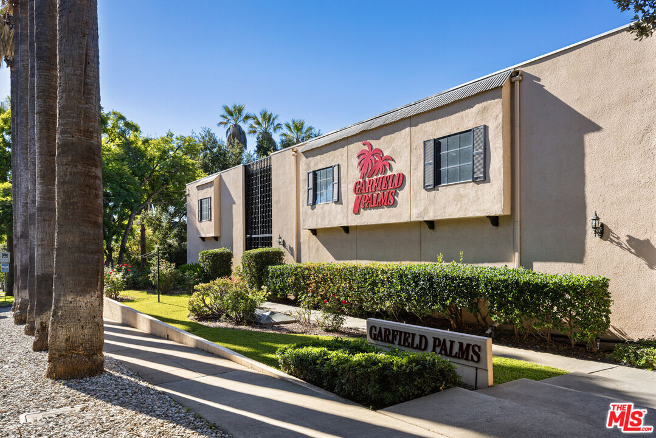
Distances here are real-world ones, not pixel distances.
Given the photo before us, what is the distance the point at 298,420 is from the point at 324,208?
1128 centimetres

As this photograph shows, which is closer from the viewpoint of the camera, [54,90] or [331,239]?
[54,90]

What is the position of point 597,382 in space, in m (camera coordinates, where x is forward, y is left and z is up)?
(6.44, -3.85, -2.34)

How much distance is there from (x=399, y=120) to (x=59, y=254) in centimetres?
925

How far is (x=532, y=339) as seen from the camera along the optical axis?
362 inches

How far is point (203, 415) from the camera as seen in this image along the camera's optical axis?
5.11 meters

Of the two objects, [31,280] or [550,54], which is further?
[31,280]

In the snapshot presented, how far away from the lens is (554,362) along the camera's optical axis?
765 cm

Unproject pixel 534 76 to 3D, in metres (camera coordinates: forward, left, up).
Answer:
(9.85, -4.50, 3.10)

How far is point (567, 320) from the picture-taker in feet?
27.2

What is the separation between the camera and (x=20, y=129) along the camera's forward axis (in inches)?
513

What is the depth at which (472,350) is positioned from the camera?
623 cm

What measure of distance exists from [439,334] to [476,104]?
6.15m

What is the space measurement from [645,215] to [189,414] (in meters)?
8.13

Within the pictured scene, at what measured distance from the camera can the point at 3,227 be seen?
26.3 m

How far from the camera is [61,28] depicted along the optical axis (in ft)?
22.7

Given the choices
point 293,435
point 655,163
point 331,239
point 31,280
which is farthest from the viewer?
point 331,239

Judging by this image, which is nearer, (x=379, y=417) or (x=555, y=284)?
(x=379, y=417)

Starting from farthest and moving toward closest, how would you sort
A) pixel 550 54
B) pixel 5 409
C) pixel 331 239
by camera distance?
pixel 331 239 > pixel 550 54 > pixel 5 409

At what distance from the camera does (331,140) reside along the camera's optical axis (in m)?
15.7

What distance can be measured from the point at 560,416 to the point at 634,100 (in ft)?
20.7

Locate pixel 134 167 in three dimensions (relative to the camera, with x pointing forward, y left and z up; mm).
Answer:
(31250, 13426, 3556)

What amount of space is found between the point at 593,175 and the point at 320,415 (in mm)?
7160
